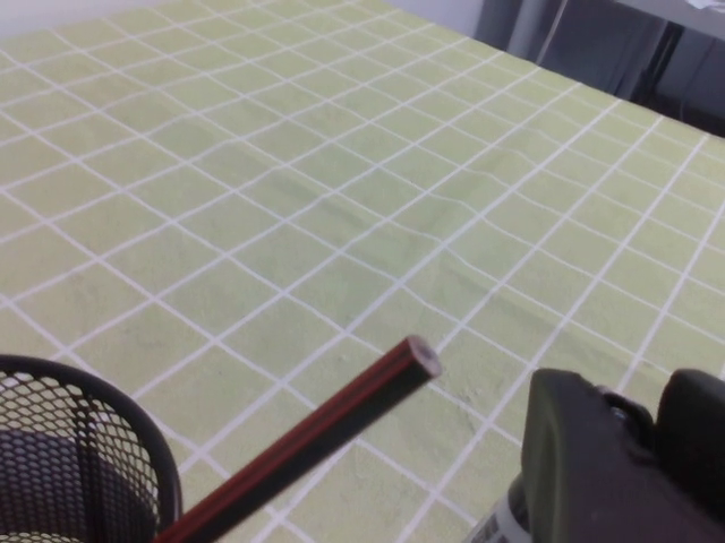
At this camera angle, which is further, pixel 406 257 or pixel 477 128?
pixel 477 128

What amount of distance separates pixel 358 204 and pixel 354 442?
0.176 meters

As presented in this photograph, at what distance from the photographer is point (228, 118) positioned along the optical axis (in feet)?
1.544

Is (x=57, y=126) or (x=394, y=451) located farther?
(x=57, y=126)

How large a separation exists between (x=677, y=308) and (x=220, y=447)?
27.0 cm

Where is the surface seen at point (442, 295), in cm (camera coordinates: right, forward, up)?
(4.6, 36.6, -0.8)

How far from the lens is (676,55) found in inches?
87.03

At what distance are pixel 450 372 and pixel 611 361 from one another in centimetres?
8.8

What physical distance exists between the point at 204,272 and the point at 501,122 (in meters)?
0.294

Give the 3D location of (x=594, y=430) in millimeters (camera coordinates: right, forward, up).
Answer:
(32, 92, -20)

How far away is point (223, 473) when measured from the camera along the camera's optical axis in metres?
0.265

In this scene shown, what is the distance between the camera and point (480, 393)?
1.045 feet

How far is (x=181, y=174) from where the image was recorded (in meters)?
0.410

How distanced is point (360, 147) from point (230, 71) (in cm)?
13.0

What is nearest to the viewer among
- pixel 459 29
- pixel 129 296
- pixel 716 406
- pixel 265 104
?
pixel 716 406

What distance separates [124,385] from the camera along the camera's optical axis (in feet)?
0.946

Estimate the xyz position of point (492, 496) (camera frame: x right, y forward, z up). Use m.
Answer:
(0.055, 0.278, -0.087)

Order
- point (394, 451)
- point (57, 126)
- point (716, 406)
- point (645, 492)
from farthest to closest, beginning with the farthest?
1. point (57, 126)
2. point (394, 451)
3. point (716, 406)
4. point (645, 492)

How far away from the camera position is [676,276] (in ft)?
1.368

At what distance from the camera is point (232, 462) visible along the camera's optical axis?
0.269 metres

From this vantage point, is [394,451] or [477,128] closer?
[394,451]

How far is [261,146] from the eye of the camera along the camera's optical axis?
450 millimetres

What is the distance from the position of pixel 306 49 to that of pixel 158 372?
37.3cm
